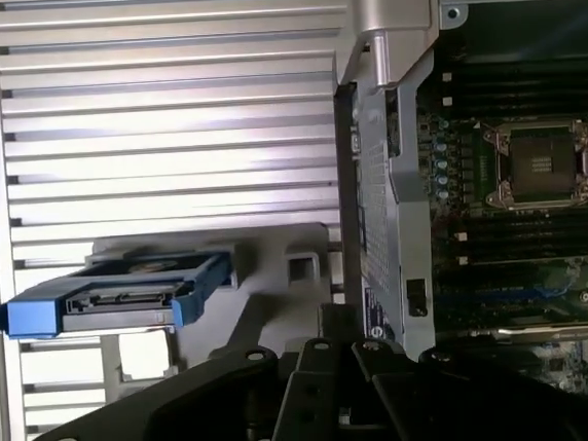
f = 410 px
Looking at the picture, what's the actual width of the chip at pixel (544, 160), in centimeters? about 5.7 centimeters
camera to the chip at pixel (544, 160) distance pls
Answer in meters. about 0.356 meters
